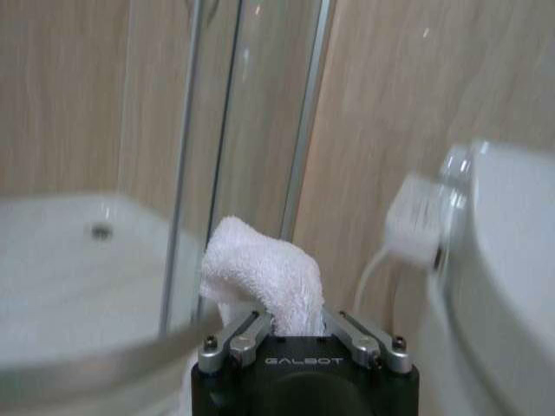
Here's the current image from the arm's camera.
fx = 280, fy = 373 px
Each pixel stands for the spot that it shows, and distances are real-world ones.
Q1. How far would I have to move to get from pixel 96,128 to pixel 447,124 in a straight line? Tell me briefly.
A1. Somewhere around 1210 mm.

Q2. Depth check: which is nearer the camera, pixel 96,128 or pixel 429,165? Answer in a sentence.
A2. Pixel 429,165 is closest.

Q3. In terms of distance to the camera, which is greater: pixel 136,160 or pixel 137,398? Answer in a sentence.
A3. Pixel 136,160 sits farther back.

